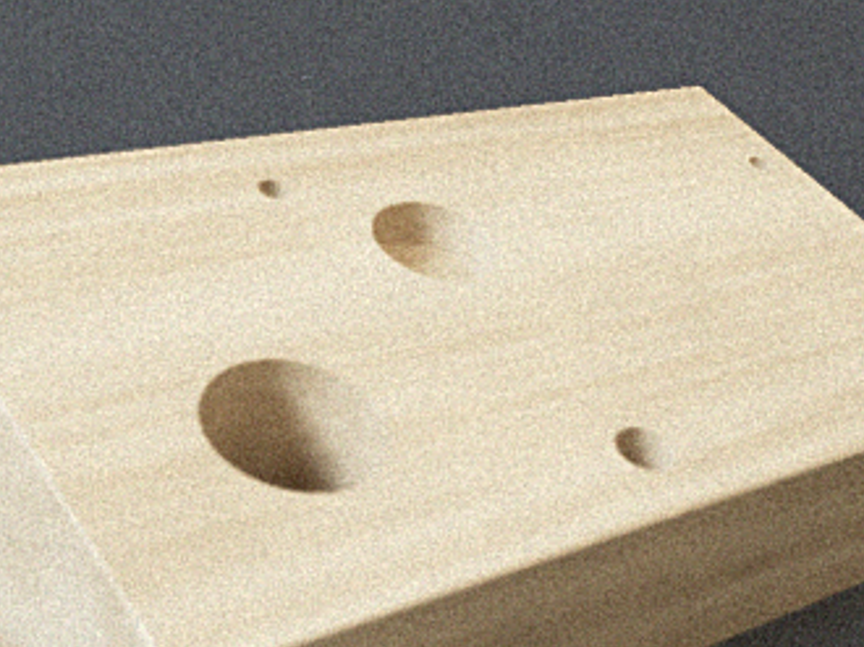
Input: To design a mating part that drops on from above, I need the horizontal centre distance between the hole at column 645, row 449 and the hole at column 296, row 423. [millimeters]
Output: About 53 mm.
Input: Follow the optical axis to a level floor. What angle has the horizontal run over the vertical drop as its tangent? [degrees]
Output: About 55°.
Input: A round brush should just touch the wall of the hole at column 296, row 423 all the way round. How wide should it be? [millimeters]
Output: About 27 mm.
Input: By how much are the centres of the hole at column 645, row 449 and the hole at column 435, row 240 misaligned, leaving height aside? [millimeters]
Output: About 53 mm.
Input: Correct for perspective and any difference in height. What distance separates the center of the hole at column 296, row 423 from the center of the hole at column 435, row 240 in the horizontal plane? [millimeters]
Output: About 56 mm.
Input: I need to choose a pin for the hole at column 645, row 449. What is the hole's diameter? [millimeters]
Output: About 10 mm.
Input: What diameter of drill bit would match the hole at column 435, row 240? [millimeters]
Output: About 22 mm.
